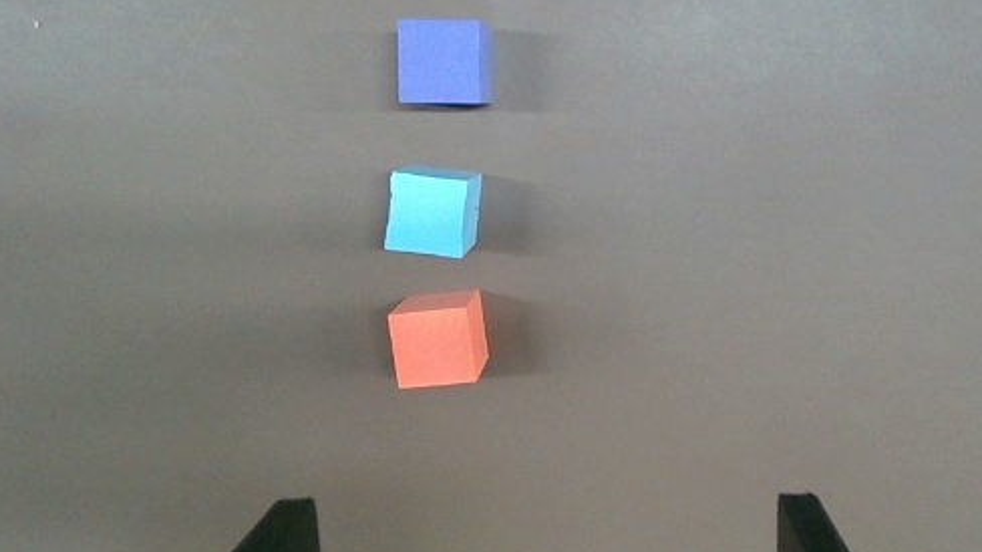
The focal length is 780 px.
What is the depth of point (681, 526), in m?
0.685
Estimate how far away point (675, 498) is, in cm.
68.1
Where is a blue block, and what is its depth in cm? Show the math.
Pixel: (445, 55)
Edges: (444, 19), (444, 103)
Span in pixels = 103 - 19 = 84 px
Physical span ≈ 6.0 cm
Distance = focal length * physical span / span in pixels = 780 * 6.0 / 84 = 55.7 cm
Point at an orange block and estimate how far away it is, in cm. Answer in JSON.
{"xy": [437, 331], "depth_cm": 59.3}
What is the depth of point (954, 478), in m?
0.671
